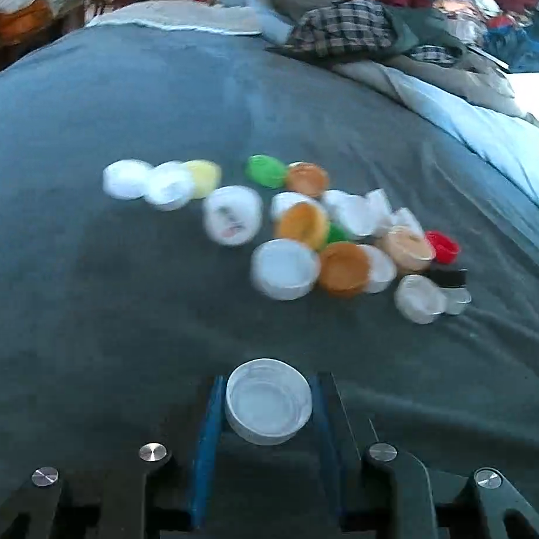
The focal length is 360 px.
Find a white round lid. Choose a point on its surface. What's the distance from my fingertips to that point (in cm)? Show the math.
Where the fingertips would meet: at (260, 386), depth ≈ 13.1 cm
White round lid: at (270, 409), depth ≈ 11.2 cm
Forward = object depth - fingertip depth = 11.2 - 13.1 = -1.9 cm
Right of the fingertips ≈ 0.3 cm
Down from the fingertips ≈ 0.3 cm
Straight-line distance = sqrt(forward^2 + right^2 + down^2) = sqrt((-1.9)^2 + 0.3^2 + 0.3^2) = 1.9 cm
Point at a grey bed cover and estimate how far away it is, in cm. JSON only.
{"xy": [28, 278], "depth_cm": 15.5}
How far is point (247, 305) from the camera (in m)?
0.18
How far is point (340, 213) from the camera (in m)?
0.23
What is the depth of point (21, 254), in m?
0.16
